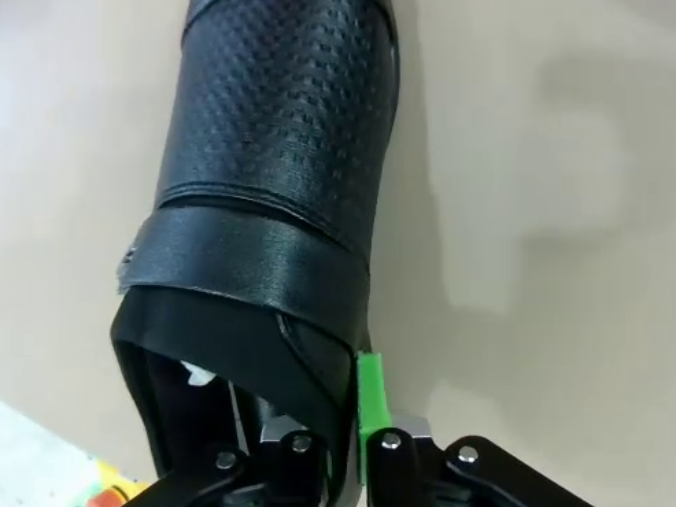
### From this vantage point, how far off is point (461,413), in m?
Roughly 0.200 m

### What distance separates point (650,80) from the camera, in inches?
Roughly 5.5 in

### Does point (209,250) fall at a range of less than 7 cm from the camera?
No

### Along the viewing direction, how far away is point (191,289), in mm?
Roughly 111 mm

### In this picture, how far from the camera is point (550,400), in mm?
Roughly 183 mm

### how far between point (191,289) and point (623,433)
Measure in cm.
Roughly 17.6 cm

